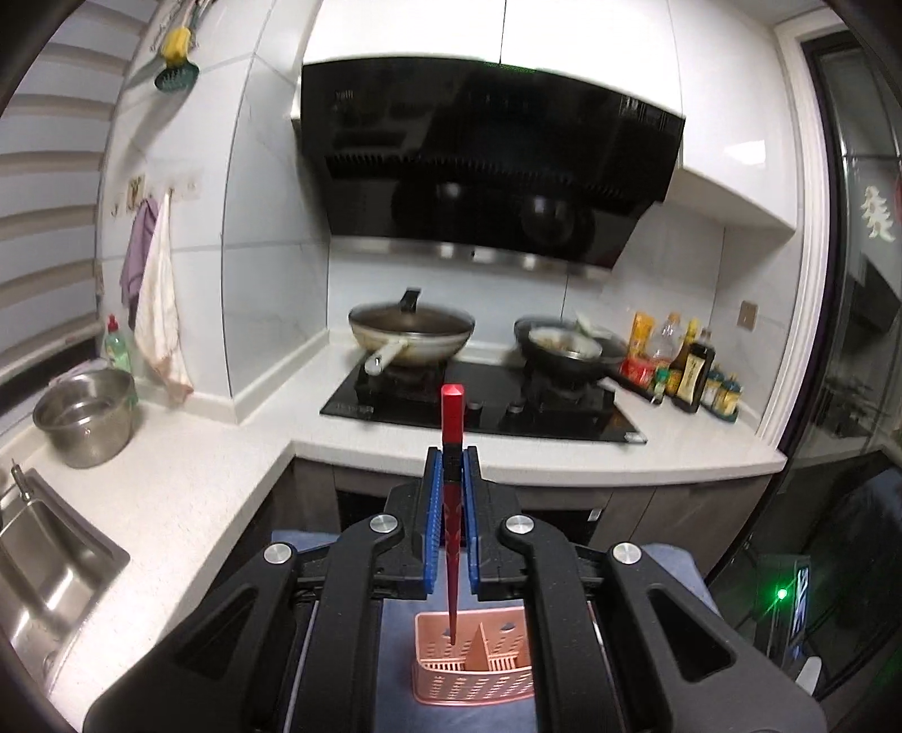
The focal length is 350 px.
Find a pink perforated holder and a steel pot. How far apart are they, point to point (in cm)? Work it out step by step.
Pink perforated holder: pixel (502, 652), depth ≈ 28.7 cm
Steel pot: pixel (409, 334), depth ≈ 75.7 cm
Offset across the image ≈ 41.8 cm
Depth offset = 75.7 − 28.7 = 47.0 cm
Distance = √(offset across the image² + depth offset²) = √(41.8² + 47.0²) = 62.9 cm
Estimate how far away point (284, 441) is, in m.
0.597
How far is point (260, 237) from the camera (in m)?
0.623
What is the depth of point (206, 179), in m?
0.451
